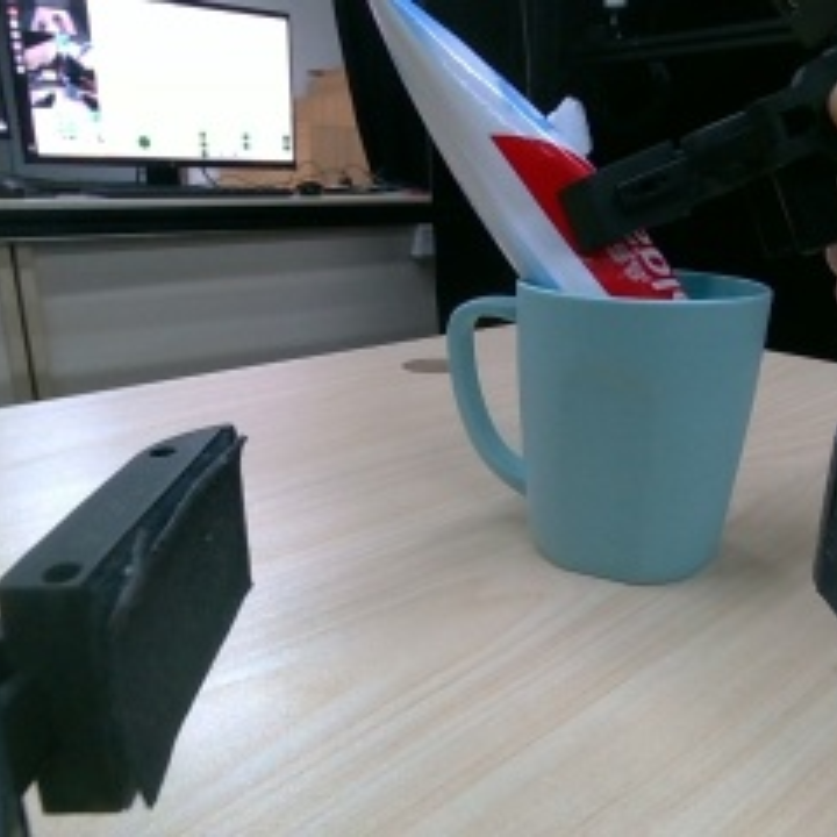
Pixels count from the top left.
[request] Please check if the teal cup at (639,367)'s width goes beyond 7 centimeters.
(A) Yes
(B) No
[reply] (A) Yes
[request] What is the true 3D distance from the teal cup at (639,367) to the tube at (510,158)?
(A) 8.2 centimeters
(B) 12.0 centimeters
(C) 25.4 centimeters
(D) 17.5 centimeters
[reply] (A) 8.2 centimeters
